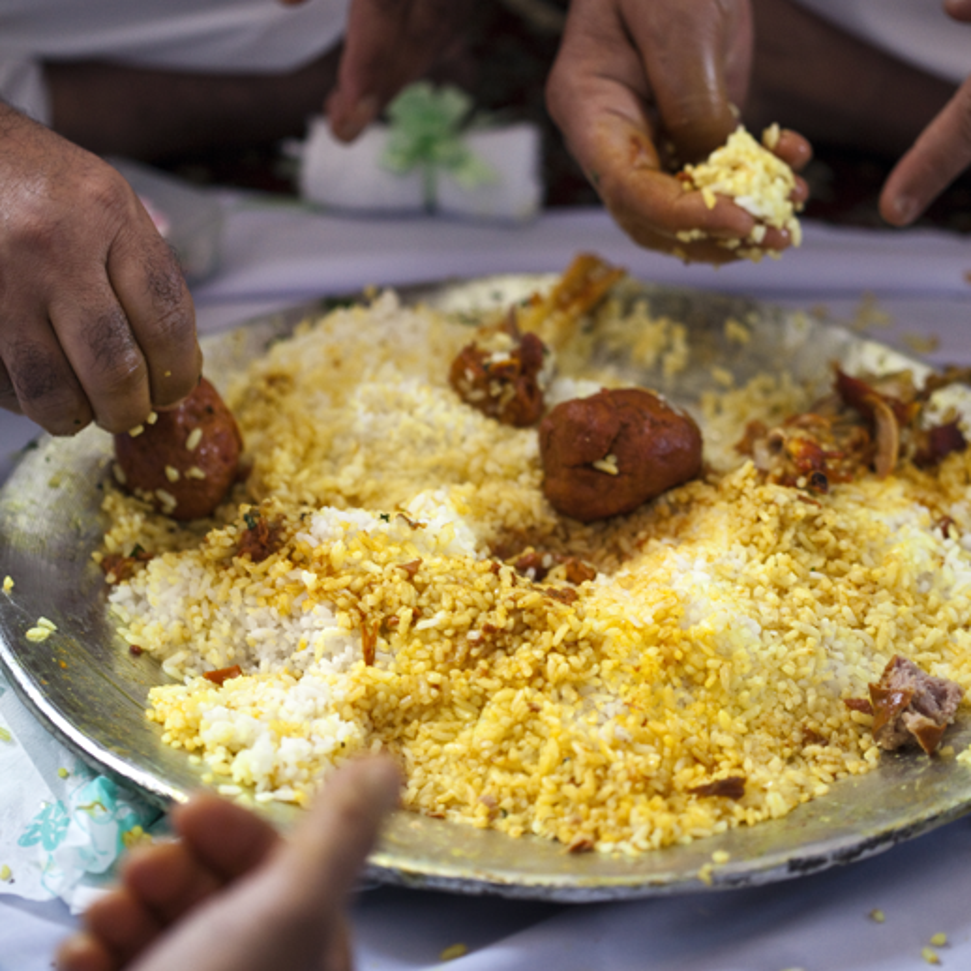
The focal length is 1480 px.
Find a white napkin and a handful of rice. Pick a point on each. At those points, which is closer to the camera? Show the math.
White napkin: at (407, 190), depth ≈ 106.1 cm
Handful of rice: at (748, 186), depth ≈ 71.4 cm
Depths: 71.4 < 106.1
Closer to the camera: handful of rice
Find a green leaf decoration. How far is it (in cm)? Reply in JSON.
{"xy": [433, 137], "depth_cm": 104.1}
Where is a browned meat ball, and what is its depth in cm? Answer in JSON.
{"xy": [615, 452], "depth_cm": 69.8}
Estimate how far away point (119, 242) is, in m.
0.621
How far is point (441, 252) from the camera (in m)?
1.001
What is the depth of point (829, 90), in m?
1.154
